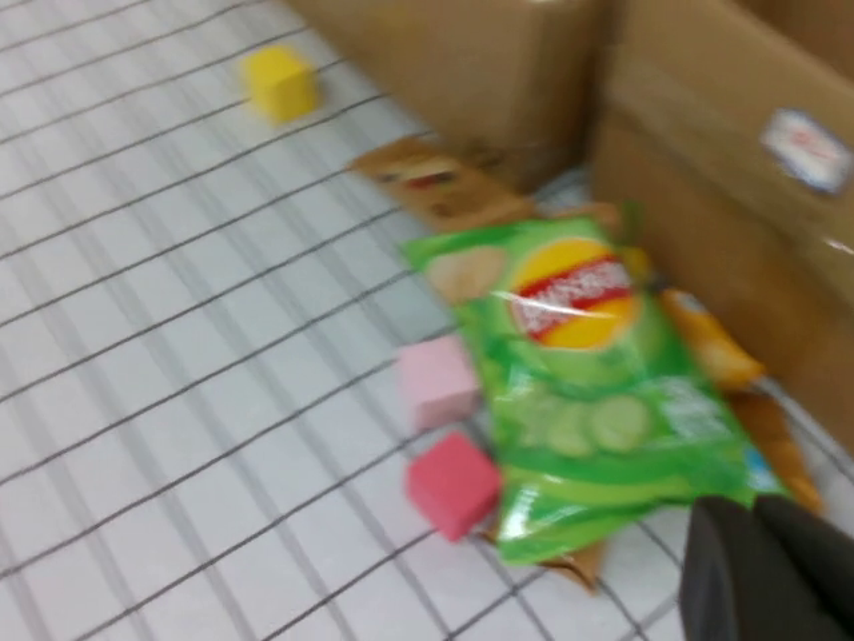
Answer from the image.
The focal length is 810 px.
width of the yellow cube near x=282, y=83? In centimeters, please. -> 5 centimeters or so.
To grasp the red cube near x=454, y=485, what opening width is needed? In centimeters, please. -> About 5 centimeters, judging by the image.
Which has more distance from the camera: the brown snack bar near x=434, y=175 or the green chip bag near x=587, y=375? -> That would be the brown snack bar.
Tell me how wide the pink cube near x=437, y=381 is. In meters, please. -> That'd be about 0.04 meters.
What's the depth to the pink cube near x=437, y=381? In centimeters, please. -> Maybe 43 centimeters.
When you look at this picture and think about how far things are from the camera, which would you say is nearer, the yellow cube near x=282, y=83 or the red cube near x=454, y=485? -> Should be the red cube.
